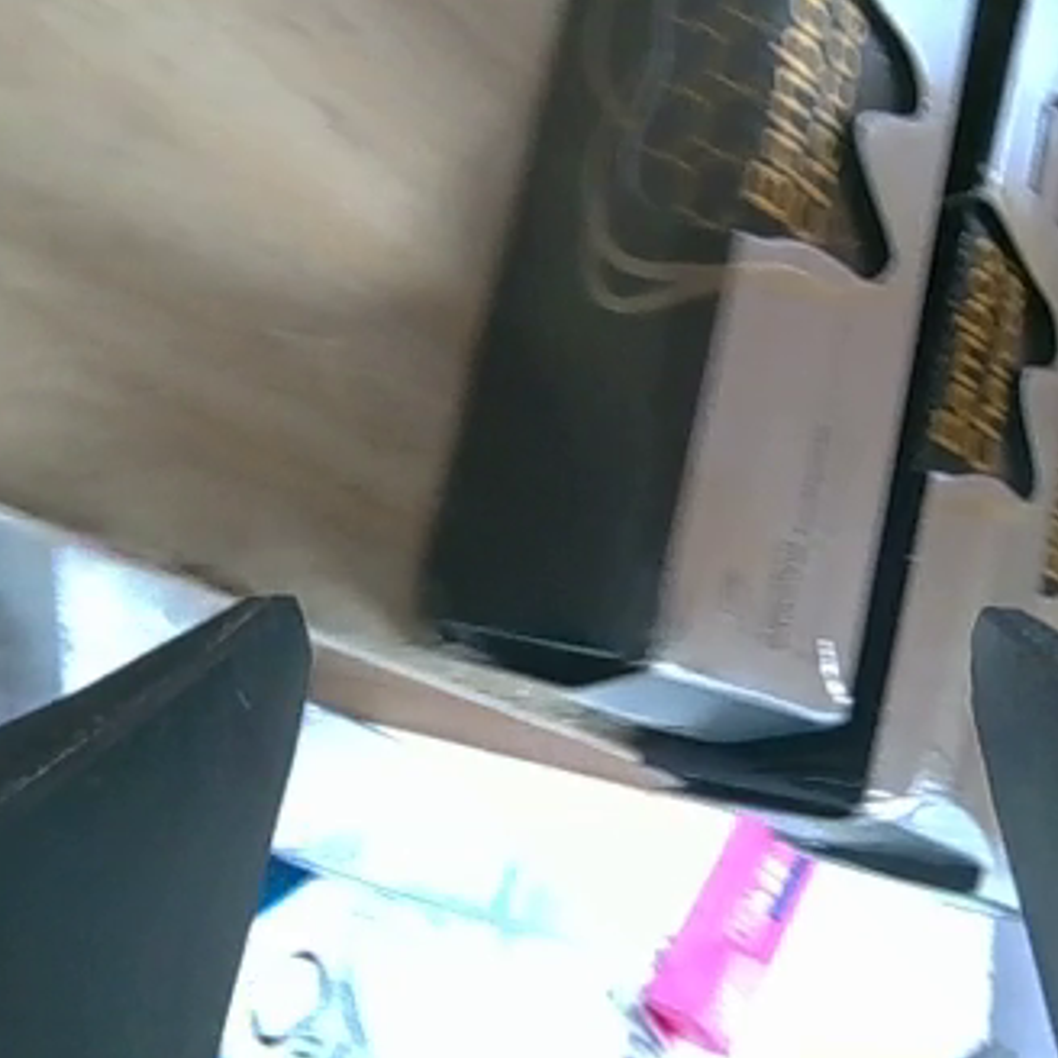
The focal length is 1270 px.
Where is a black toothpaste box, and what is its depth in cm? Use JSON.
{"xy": [659, 517], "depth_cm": 15.1}
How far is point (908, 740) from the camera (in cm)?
18.7
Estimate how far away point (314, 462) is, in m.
0.155
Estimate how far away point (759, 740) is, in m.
0.188
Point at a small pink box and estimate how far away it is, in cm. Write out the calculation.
Position in the image: (704, 982)
Endpoints: (689, 917), (770, 957)
Size in the image = √((770 − 689)² + (957 − 917)²) = 90 px
Physical size ≈ 4.1 cm
Depth = focal length × physical size ÷ size in the image = 1270 × 4.1 ÷ 90 = 57.9 cm
